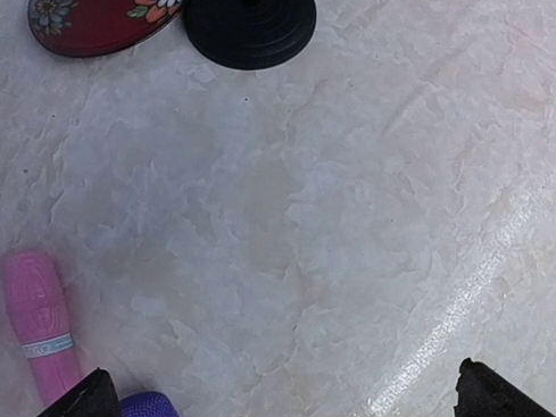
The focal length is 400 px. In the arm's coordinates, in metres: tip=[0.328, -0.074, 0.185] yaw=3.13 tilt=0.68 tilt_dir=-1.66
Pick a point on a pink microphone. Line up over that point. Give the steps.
Pink microphone: at (33, 290)
Spot straight below the gripper: (271, 325)
Error right in the picture: about -0.156 m
Error up in the picture: about 0.021 m
Picture right, in the arm's axes = (cos(yaw), sin(yaw)) = (cos(3.13), sin(3.13)) = (-1.000, 0.012)
Picture up, in the arm's axes = (-sin(yaw), cos(yaw)) = (-0.012, -1.000)
Move = error right * picture right + error up * picture up = -0.156 * (-1.000, 0.012) + 0.021 * (-0.012, -1.000) = (0.156, -0.023) m
New position = tip + move = (0.328, -0.074) + (0.156, -0.023) = (0.484, -0.097) m
Length of the move = sqrt(0.156^2 + (-0.023)^2) = 0.158 m
Lined up to begin with (within 0.02 m)? 0.158 >= 0.02, so no
